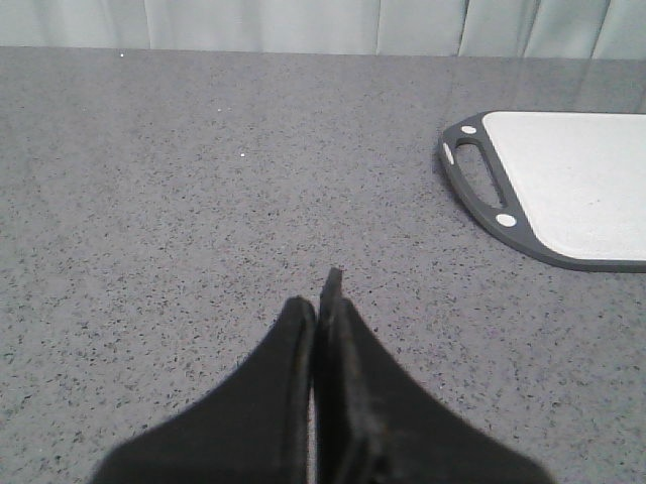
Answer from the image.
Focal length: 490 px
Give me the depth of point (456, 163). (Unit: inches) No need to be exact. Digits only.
17
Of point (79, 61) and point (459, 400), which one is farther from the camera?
point (79, 61)
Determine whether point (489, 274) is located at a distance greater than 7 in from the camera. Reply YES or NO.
YES
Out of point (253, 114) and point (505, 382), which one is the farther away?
point (253, 114)
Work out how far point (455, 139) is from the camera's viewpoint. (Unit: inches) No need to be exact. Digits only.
19
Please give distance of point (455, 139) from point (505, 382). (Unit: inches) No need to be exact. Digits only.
10
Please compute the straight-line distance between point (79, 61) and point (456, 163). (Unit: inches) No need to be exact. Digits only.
20
